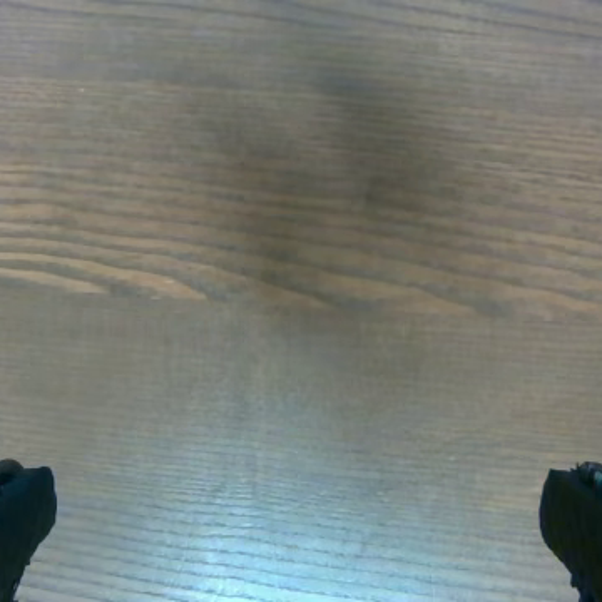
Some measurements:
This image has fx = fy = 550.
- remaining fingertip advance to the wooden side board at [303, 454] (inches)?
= 6.6
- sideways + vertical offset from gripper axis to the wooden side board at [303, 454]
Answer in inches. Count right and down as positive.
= [0.1, 5.6]
